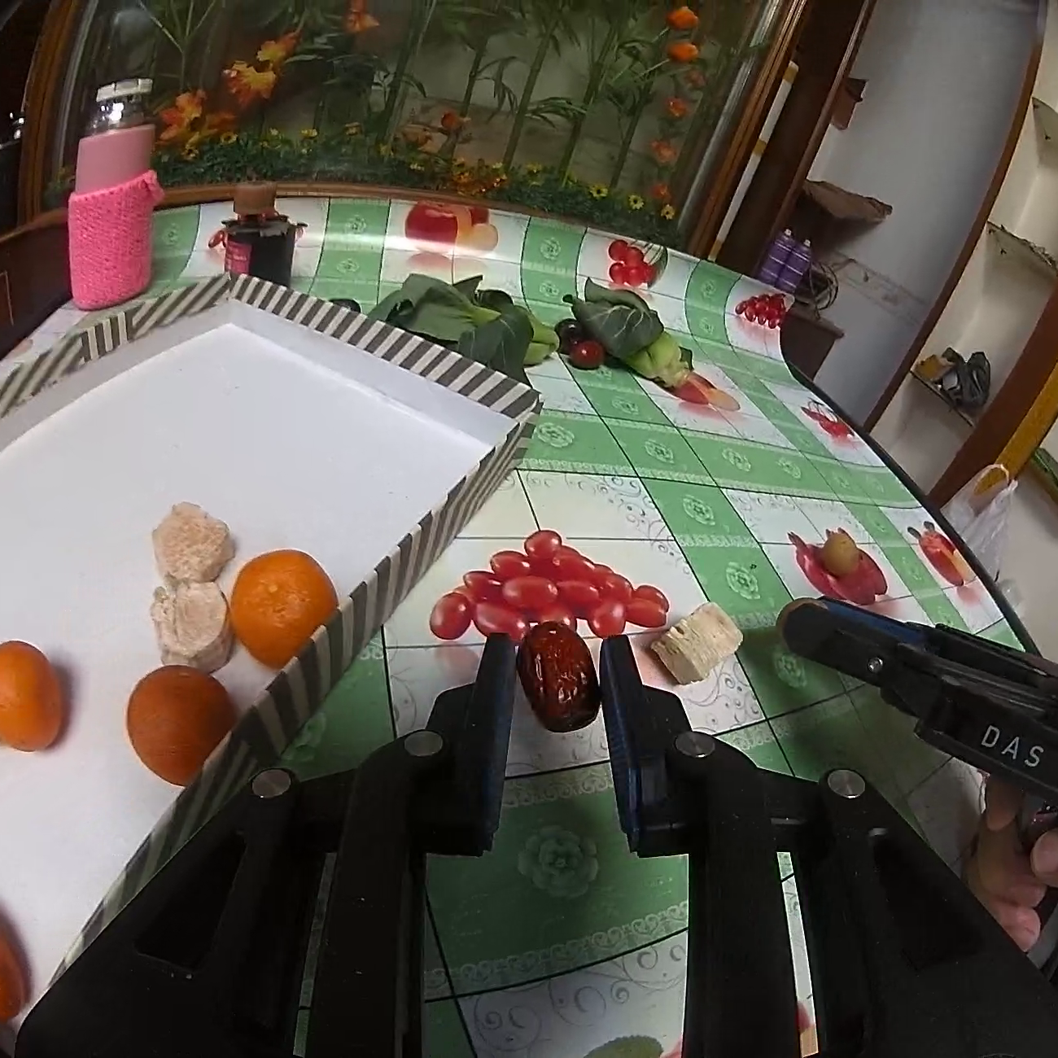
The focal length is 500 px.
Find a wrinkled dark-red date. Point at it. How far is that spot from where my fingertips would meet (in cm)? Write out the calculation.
Where the fingertips would meet: pixel (554, 662), depth ≈ 13.1 cm
Wrinkled dark-red date: pixel (558, 688), depth ≈ 11.8 cm
Ahead = object depth − fingertip depth = 11.8 − 13.1 = -1.3 cm
Right of the fingertips ≈ 0.1 cm
Down from the fingertips ≈ 0.4 cm
Straight-line distance = √(ahead² + right² + down²) = √((-1.3)² + 0.1² + 0.4²) = 1.4 cm
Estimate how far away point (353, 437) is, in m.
0.22
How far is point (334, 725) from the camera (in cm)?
12.7
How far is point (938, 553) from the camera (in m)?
0.35
